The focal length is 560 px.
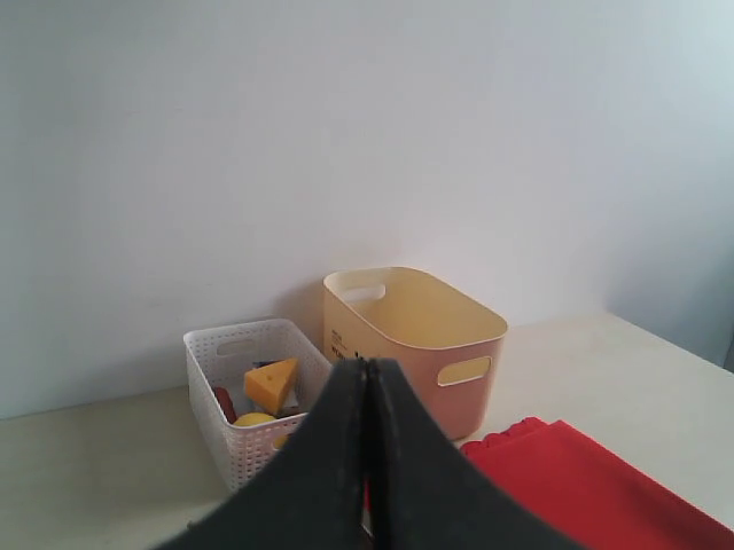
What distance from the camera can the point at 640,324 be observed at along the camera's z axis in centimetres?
124.3

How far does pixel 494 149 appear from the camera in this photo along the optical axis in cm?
87.5

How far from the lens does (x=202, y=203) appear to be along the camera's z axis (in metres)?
0.683

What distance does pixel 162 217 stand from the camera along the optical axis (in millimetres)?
666

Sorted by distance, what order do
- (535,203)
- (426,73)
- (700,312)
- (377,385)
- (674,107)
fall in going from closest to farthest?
(377,385) → (426,73) → (535,203) → (674,107) → (700,312)

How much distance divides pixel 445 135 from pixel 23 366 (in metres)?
0.611

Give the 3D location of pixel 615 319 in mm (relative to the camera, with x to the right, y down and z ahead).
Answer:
(499, 138, 1132)

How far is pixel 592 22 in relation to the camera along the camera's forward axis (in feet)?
2.886

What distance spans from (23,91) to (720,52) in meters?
1.133

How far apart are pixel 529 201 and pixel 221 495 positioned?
653 millimetres

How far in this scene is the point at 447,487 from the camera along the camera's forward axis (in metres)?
0.072

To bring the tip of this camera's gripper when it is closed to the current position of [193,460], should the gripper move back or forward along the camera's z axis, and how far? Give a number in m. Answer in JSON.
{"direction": "forward", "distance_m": 0.505}

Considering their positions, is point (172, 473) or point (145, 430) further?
point (145, 430)

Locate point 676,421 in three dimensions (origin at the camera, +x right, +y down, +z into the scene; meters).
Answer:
(0.435, 0.240, 0.797)

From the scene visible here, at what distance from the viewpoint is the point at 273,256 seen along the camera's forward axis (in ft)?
2.471

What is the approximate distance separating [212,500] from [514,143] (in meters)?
0.653

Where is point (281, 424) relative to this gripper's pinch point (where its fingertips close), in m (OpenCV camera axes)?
(-0.084, 0.141, 0.441)

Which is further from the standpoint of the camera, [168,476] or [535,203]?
[535,203]

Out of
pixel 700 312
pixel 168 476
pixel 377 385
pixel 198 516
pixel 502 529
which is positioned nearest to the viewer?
pixel 502 529

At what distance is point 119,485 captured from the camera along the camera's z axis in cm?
57.9

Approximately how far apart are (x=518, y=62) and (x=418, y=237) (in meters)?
0.298

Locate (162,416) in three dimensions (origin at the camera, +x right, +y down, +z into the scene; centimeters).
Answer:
(-24.6, 20.3, 69.1)

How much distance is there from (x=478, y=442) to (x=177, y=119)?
52.4cm

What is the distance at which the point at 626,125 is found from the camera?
39.49 inches

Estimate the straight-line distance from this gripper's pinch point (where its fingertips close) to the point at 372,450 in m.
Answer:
0.021

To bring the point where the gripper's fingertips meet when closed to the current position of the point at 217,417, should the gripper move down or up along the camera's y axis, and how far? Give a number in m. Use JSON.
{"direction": "down", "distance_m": 0.141}
